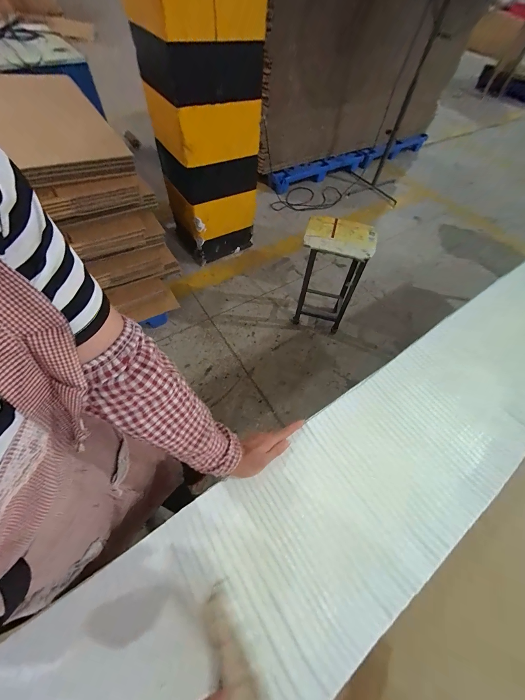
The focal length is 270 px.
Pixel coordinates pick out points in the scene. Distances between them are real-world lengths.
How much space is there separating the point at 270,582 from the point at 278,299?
1550mm

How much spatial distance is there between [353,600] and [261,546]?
0.148 meters

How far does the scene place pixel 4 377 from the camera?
0.561 feet

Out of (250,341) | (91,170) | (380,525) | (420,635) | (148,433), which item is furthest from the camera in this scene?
(250,341)

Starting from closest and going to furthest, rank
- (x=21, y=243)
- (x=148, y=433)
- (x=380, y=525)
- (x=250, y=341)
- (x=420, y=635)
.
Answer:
(x=21, y=243), (x=148, y=433), (x=380, y=525), (x=420, y=635), (x=250, y=341)

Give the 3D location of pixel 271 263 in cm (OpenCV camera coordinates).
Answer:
(7.0, -67.5, 208.1)

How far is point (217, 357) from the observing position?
59.21 inches

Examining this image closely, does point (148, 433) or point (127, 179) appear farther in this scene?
point (127, 179)

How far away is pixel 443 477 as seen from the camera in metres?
0.500

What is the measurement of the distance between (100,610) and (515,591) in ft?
2.376

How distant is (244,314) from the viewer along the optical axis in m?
1.701

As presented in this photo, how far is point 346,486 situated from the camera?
476mm

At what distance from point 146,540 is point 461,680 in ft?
1.923

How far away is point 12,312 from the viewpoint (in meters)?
0.167

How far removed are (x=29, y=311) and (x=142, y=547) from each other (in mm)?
404

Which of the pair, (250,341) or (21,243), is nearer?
(21,243)

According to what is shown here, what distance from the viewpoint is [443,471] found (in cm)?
50.7

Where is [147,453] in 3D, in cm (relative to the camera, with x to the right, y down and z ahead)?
(-24.2, 21.8, 56.5)

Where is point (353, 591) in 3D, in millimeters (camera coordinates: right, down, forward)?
(135, 357, 396)

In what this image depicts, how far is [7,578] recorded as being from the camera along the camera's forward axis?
247 mm

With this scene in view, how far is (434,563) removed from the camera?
423 millimetres

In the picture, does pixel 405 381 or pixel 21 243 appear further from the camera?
pixel 405 381

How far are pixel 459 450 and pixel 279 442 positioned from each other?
0.367 m
